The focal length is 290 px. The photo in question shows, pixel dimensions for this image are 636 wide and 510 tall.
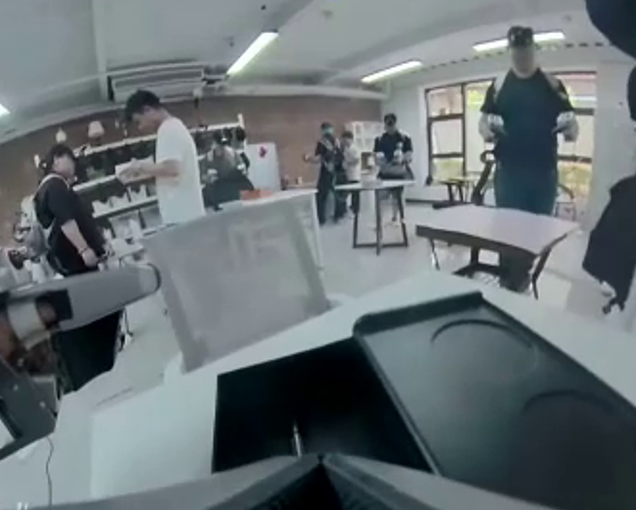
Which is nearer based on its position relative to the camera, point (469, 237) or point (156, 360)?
point (469, 237)

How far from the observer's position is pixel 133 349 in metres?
1.955

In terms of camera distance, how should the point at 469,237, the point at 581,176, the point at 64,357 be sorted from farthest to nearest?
the point at 581,176
the point at 469,237
the point at 64,357

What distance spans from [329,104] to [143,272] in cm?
595.5

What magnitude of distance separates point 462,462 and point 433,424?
1.19 inches

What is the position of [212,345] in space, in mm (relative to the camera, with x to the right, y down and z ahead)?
(-303, 248, 768)

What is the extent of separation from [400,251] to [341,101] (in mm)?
3724

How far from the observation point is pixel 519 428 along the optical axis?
0.127 m

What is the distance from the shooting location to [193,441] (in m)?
0.229

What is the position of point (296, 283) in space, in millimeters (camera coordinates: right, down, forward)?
(-66, 89, 904)

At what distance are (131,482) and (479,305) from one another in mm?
375

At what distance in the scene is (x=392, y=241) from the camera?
11.673 ft

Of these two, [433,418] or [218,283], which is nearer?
[433,418]

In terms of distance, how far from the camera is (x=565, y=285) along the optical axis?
7.108 ft

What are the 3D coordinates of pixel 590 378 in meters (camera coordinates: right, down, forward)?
(0.195, 0.078, 0.145)

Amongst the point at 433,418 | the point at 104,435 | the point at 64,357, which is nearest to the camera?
the point at 433,418

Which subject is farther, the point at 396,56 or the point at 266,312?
the point at 396,56

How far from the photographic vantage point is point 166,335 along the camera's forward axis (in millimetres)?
2096

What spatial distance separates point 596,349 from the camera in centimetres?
27.0

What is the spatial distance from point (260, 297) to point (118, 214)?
396.3 centimetres

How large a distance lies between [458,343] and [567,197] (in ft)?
18.388

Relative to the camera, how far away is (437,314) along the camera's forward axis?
256mm

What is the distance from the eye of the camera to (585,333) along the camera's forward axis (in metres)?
0.305
